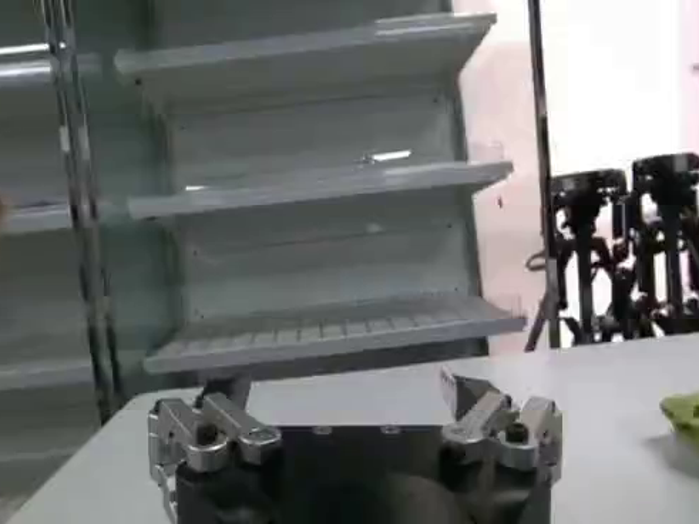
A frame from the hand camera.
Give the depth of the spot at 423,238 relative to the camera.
147.2 cm
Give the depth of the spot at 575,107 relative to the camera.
169.0 cm
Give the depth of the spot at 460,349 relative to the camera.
146.9 cm
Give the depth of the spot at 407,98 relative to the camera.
147.3 cm
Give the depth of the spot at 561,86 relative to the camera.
167.5 cm
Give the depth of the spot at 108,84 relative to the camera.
104.9 cm
